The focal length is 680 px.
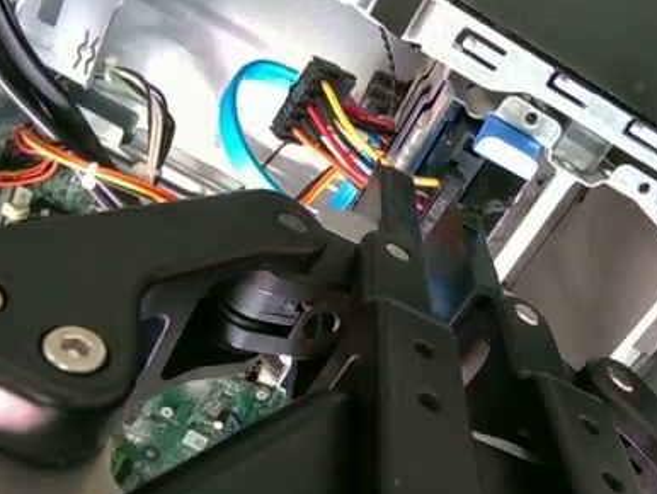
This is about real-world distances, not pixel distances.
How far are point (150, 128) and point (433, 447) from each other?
0.787ft

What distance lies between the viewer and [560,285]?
295 millimetres

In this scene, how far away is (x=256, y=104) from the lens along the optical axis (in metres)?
0.339

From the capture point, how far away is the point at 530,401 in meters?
0.099

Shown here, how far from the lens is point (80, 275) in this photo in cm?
8.1

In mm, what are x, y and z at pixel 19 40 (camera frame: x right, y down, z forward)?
(-96, -65, 217)

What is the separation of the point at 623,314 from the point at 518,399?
0.117m

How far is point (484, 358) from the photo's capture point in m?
0.115

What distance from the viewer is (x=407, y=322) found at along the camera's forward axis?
0.312 feet

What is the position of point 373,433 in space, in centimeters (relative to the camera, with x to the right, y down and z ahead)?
(0.5, 2.1, 7.5)

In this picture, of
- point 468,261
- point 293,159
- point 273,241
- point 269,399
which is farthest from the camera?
point 269,399

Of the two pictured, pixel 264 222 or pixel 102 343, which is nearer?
pixel 102 343

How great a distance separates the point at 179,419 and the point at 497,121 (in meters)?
0.294

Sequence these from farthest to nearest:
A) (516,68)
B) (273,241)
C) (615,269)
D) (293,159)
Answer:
(293,159) > (615,269) > (516,68) > (273,241)

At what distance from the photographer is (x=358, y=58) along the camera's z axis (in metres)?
0.324

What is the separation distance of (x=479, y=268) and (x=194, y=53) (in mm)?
242

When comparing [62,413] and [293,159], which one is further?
[293,159]

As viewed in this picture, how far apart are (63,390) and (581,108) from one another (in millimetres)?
134

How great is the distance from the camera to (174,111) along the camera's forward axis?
0.348 meters

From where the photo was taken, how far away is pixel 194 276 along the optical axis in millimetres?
92

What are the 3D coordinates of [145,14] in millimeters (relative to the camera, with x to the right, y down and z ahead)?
(-87, -111, 329)

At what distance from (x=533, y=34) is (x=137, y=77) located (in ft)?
0.650

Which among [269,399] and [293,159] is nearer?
[293,159]
